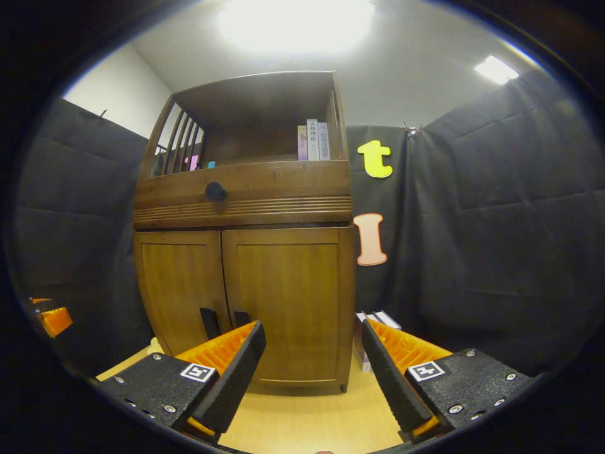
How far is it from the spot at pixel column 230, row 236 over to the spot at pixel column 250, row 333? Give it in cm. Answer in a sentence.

The actual distance between the spot at pixel column 230, row 236 and the spot at pixel column 250, row 333 is close to 29.3cm.

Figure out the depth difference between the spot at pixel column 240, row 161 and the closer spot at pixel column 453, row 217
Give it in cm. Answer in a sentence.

Along the optical axis, the spot at pixel column 240, row 161 is offset behind the spot at pixel column 453, row 217 by 18.4cm.

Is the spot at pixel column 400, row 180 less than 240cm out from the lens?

yes

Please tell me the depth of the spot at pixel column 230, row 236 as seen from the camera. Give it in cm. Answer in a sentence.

The distance between the camera and the spot at pixel column 230, row 236 comes out to 38.8cm.

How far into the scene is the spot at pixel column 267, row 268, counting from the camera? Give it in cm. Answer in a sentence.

From the lens, the spot at pixel column 267, row 268 is about 38.5cm away.

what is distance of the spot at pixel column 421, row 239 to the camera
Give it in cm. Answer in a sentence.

In camera coordinates, the spot at pixel column 421, row 239 has a depth of 79.8cm.

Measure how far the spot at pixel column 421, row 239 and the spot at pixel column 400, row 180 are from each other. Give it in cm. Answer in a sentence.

The real-world distance between the spot at pixel column 421, row 239 and the spot at pixel column 400, row 180 is approximately 43.4cm.

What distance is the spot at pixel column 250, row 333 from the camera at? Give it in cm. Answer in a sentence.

Judging by eye, the spot at pixel column 250, row 333 is 12.2cm from the camera.

